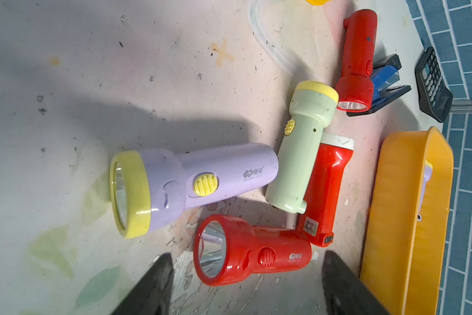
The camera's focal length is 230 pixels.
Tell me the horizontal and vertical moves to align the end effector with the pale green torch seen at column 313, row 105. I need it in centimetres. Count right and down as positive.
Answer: +6.4, -0.2
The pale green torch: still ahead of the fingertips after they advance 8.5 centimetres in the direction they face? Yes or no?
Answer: yes
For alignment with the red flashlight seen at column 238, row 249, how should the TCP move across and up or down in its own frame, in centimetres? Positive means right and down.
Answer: -0.7, +5.9
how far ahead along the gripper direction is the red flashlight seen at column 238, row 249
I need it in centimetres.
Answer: 4.6
